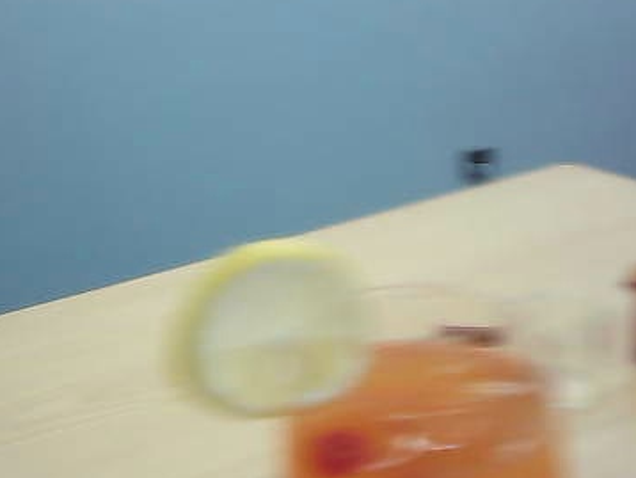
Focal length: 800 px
lens-to-spot at pixel (521,191) distance: 3.0 ft.
camera range to the spot at pixel (402,27): 6.7 ft.
nearer to lens (the spot at pixel (173,9) / the spot at pixel (295,139)): The spot at pixel (173,9).
estimated depth of the spot at pixel (475,50): 7.2 ft.
the spot at pixel (27,386) distance from lens: 1.9 ft.
the spot at pixel (100,203) distance to camera: 5.7 ft.
